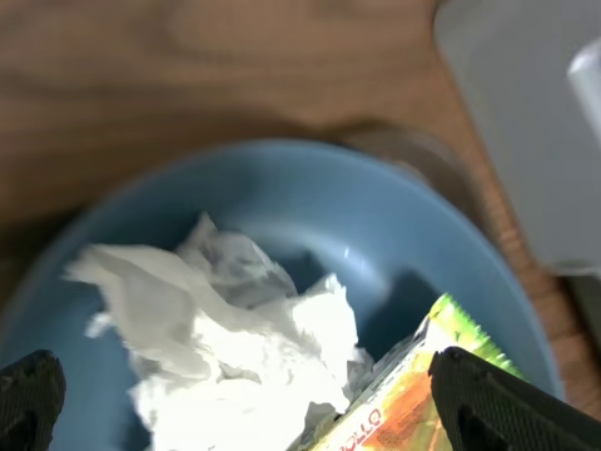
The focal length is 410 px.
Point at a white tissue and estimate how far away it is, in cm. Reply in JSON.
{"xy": [239, 356], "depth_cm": 14.0}
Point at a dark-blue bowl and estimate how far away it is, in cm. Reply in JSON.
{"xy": [337, 214], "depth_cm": 17.4}
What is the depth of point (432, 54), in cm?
24.7
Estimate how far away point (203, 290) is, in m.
0.138
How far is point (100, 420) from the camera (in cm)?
16.0
